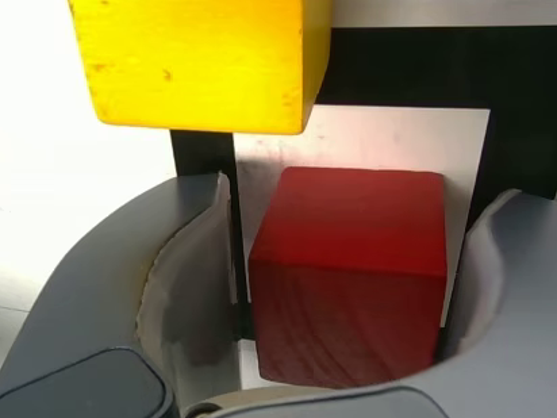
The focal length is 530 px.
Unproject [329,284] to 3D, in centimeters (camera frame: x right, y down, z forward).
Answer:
(1.0, 1.6, 11.0)

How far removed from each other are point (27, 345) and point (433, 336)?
0.08 meters

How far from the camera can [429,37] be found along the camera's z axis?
0.390ft

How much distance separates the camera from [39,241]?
0.18 meters

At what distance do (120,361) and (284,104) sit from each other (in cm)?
4.9

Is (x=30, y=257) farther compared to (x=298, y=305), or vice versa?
(x=30, y=257)

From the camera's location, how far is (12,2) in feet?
0.43

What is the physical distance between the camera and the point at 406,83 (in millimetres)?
125

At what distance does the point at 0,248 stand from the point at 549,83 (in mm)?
178

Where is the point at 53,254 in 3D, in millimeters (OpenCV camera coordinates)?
(-81, 16, 182)

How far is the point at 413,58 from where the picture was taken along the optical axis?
122mm

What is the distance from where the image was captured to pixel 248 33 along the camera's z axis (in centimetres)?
8.5

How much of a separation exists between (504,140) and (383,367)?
0.195 feet

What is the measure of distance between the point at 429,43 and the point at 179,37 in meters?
0.06

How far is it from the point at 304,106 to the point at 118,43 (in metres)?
0.03

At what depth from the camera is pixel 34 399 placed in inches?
2.58

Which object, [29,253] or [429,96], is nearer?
[429,96]

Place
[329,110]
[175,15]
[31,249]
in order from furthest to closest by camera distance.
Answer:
1. [31,249]
2. [329,110]
3. [175,15]

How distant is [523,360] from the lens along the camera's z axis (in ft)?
0.22

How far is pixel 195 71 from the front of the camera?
90 millimetres

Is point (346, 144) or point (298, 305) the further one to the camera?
point (346, 144)

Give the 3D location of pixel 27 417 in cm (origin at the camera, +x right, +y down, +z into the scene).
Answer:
(-3.2, 2.7, 6.4)

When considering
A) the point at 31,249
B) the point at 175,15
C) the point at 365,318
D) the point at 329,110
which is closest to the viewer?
the point at 175,15
